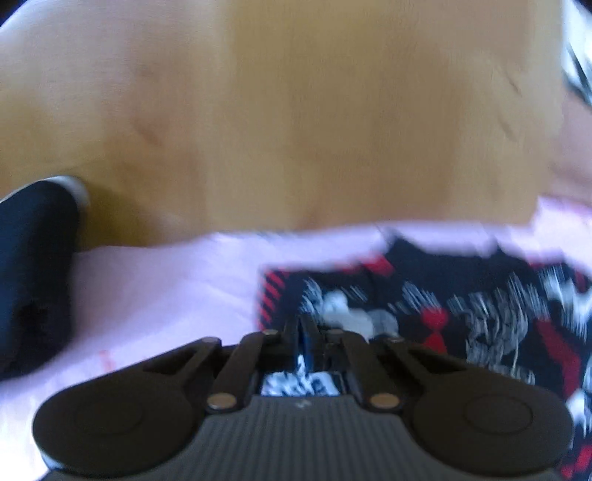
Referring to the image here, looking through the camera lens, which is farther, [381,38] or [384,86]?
[384,86]

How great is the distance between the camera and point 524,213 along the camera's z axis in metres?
0.304

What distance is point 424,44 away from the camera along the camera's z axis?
0.179 m

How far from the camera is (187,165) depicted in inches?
9.38

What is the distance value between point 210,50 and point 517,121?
0.337m

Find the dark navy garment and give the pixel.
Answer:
(33, 273)

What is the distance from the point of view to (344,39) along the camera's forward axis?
0.580ft

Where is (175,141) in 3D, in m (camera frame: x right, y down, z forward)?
(-0.120, -0.107, 0.221)

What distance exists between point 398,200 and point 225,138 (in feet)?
0.634

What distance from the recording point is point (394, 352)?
0.083 metres

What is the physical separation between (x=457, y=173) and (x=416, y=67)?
132 millimetres

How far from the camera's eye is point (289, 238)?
279 mm

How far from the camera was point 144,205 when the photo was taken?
0.840 ft

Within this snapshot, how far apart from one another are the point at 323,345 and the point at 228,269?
6.22 inches

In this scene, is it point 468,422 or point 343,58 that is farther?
point 343,58

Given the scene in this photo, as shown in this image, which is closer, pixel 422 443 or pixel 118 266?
pixel 422 443

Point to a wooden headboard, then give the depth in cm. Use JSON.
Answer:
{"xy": [296, 118], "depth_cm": 22.4}

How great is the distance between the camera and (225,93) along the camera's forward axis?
0.655ft

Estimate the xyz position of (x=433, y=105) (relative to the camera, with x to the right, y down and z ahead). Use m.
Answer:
(0.128, -0.149, 0.221)
